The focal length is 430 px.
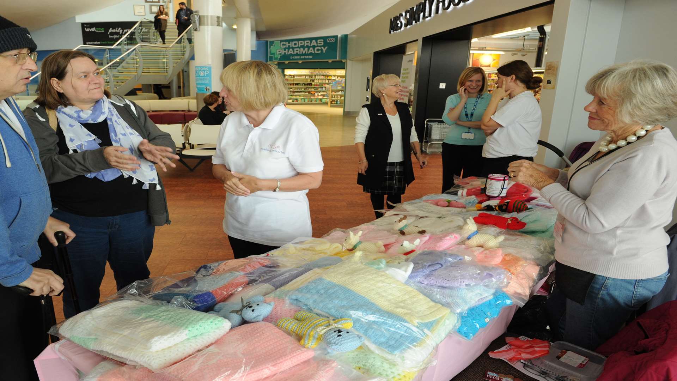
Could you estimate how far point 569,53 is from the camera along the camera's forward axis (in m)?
4.78

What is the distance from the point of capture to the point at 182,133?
7738 mm

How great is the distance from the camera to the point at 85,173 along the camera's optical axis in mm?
1827

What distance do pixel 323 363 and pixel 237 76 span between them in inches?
50.9

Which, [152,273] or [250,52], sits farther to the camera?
[250,52]

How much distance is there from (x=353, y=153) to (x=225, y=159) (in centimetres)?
754

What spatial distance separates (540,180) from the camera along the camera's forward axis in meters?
1.64

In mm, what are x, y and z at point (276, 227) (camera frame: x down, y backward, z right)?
(177, -2045, -299)

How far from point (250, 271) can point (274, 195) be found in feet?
1.95

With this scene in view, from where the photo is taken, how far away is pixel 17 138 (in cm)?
136

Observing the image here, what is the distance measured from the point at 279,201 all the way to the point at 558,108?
4.21 m

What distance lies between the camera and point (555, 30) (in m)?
4.92

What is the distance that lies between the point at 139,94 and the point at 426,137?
13.0 m

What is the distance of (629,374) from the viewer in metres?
1.19

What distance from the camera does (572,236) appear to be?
60.1 inches

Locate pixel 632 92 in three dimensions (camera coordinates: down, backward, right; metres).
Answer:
(-0.30, -1.33, 0.92)

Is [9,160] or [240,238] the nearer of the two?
[9,160]

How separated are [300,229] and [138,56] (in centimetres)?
1535

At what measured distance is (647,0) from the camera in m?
4.40

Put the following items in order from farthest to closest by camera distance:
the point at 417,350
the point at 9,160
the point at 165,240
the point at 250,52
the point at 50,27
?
the point at 50,27 → the point at 250,52 → the point at 165,240 → the point at 9,160 → the point at 417,350

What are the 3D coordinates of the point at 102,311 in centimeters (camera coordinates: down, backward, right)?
(31, -108, -60)

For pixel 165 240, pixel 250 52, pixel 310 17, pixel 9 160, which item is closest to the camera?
pixel 9 160

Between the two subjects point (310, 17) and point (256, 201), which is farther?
point (310, 17)
